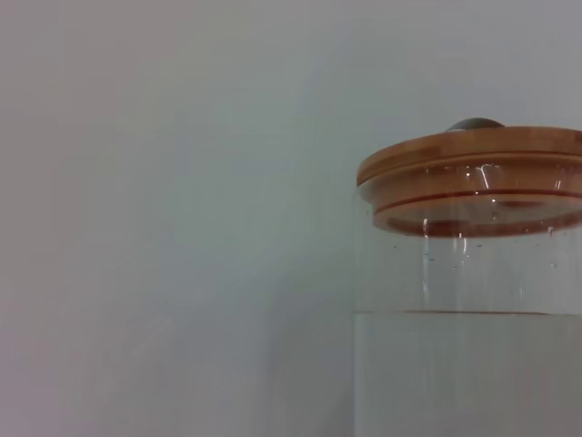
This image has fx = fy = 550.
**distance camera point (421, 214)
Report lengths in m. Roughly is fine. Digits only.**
0.30

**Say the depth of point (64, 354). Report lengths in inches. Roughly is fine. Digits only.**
16

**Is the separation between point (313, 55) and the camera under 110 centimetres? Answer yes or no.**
Yes

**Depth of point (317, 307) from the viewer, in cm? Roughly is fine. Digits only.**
43

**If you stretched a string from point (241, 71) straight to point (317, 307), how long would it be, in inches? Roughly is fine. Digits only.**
8

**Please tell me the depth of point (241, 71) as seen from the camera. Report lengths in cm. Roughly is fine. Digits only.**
47

